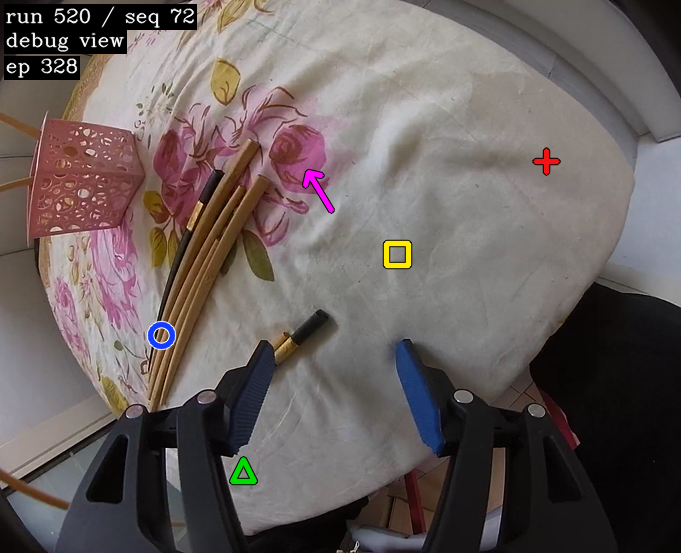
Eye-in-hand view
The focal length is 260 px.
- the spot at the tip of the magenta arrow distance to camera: 4.7 in
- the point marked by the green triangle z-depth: 7.2 in
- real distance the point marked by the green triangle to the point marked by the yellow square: 8.9 in
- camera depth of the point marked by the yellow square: 4.5 in
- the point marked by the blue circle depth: 6.9 in
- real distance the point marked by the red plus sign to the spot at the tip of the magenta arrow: 4.6 in
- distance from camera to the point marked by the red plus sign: 3.2 in
